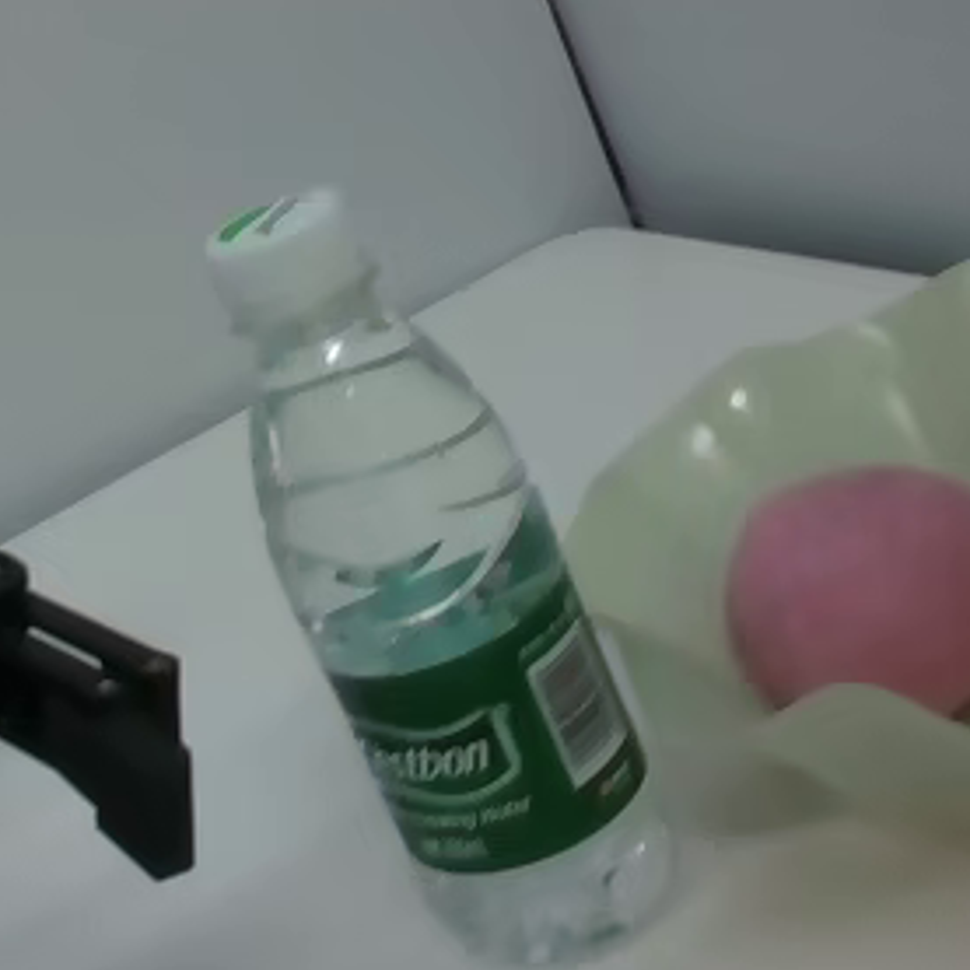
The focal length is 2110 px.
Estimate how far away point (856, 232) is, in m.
0.806
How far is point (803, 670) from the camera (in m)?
0.480
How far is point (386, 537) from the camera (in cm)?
44.6
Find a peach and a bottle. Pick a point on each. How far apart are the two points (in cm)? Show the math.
Peach: pixel (870, 593), depth ≈ 47.0 cm
Bottle: pixel (449, 611), depth ≈ 44.5 cm
Difference across the image ≈ 9.5 cm
Depth difference = 47.0 − 44.5 = 2.5 cm
Straight-line distance = √(difference across the image² + depth difference²) = √(9.5² + 2.5²) = 9.8 cm
